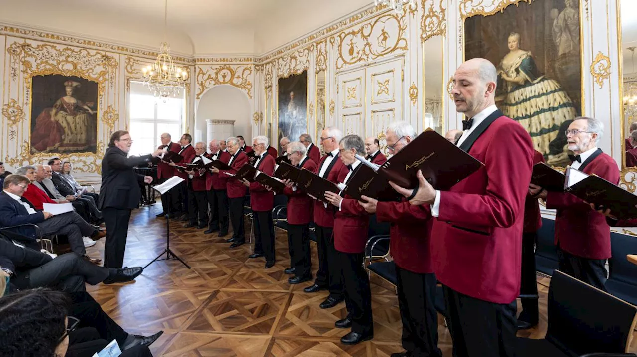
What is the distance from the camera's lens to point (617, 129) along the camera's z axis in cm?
386

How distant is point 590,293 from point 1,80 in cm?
1139

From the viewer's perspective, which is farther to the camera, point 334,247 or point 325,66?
point 325,66

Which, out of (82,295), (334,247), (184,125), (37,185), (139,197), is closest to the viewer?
(82,295)

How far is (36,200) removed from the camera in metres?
5.07

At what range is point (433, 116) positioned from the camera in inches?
225

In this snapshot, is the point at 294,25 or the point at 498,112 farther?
the point at 294,25

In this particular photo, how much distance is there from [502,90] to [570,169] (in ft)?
9.42

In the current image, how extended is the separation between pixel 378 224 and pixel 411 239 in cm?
173

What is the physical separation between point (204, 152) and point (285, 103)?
2716 mm

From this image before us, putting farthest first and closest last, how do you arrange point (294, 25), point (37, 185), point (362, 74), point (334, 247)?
point (294, 25) → point (362, 74) → point (37, 185) → point (334, 247)

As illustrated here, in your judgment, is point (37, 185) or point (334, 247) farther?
point (37, 185)

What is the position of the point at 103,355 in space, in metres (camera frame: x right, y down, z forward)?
(-1.09, 0.89, 1.78)

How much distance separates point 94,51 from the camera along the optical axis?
9.52 m

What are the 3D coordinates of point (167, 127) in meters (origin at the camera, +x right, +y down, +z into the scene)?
(-4.69, -1.59, 10.98)

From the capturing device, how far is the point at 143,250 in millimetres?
5613

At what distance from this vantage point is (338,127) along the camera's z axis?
24.9 feet

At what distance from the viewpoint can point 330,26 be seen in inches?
311

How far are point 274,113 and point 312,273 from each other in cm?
653

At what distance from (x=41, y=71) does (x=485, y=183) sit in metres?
10.9

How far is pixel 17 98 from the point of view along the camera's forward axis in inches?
337

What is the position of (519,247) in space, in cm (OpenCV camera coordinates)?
(85, 29, 149)

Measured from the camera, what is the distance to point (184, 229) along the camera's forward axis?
7.10m
